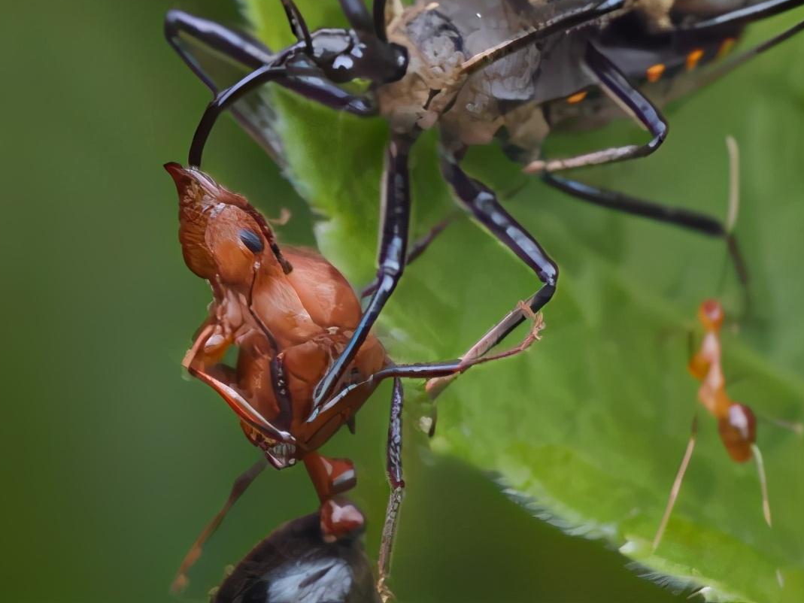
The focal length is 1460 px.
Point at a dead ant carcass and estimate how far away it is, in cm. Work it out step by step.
Location: (290, 354)
Opposite edges: (171, 162), (384, 591)
Size in pixels = √((384 - 171)² + (591 - 162)²) = 479 px
Physical size ≈ 1.5 cm
Depth = focal length × physical size / size in pixels = 1460 × 1.5 / 479 = 4.6 cm
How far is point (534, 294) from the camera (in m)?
0.05
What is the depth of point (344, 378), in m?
0.05
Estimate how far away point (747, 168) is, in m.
0.05
